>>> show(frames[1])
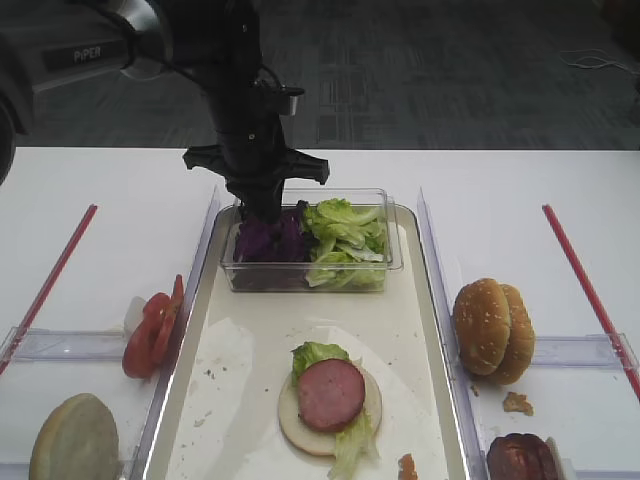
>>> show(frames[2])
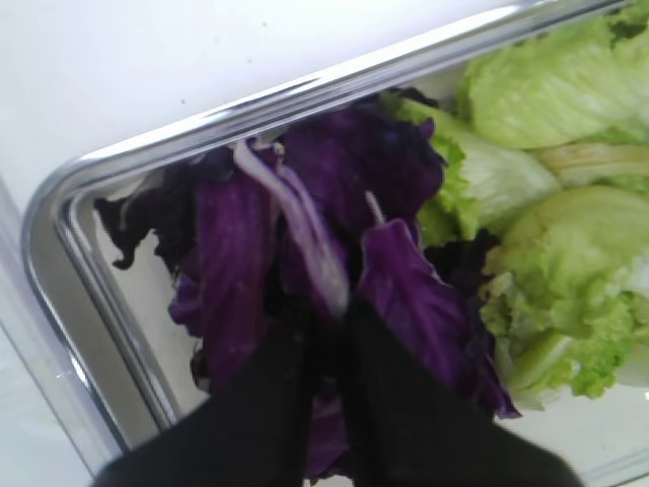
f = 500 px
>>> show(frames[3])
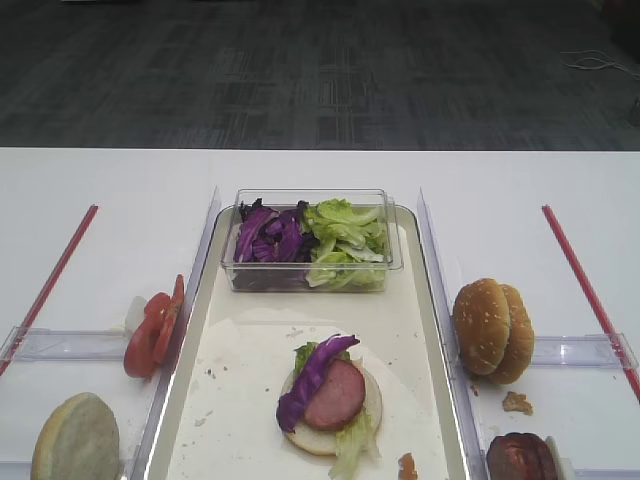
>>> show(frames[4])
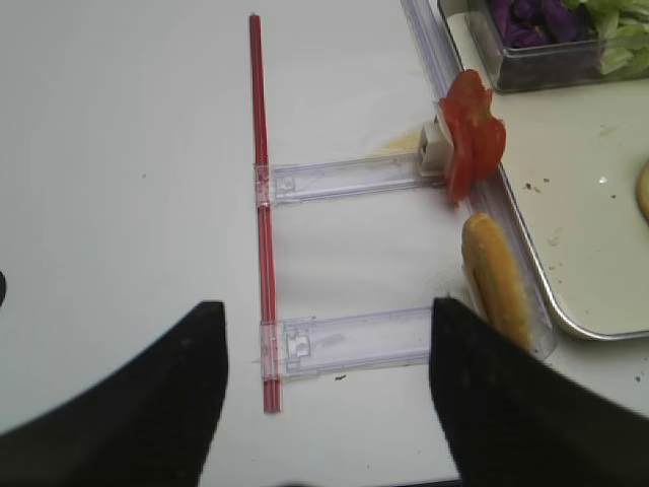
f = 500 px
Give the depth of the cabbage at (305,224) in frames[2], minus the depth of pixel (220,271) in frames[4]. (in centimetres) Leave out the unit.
-24.3
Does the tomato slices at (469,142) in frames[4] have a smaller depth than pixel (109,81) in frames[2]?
no
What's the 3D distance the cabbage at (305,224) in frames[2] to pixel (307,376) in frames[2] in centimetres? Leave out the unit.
3.9
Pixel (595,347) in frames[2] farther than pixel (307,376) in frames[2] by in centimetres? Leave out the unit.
6.1
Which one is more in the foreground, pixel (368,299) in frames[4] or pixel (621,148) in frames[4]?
pixel (368,299) in frames[4]
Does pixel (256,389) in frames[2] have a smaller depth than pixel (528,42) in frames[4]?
yes
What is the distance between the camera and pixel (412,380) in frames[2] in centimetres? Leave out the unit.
8.0
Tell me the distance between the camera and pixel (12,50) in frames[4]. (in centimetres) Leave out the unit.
51.7
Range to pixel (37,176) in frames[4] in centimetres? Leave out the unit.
42.5
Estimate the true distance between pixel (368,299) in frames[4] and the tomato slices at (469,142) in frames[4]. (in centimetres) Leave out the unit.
13.4
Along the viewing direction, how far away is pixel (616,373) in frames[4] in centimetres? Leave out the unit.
31.5
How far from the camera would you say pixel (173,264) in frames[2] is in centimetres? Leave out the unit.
14.1
